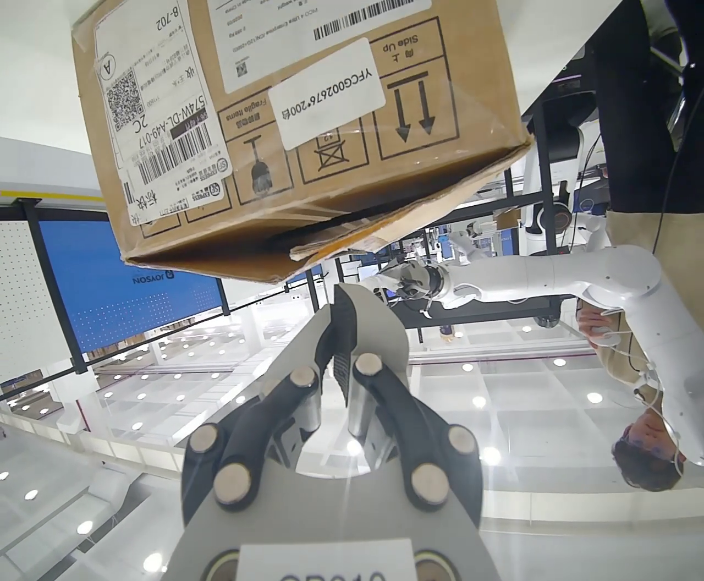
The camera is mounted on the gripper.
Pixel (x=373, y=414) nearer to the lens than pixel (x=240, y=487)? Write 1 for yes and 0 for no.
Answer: 0
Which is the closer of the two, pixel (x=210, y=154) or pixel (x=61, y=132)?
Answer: pixel (x=210, y=154)
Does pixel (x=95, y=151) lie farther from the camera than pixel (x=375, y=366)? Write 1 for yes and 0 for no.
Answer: 1
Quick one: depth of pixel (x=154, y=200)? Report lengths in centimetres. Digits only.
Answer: 15.4
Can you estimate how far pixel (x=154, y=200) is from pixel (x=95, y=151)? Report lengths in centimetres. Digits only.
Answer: 6.0
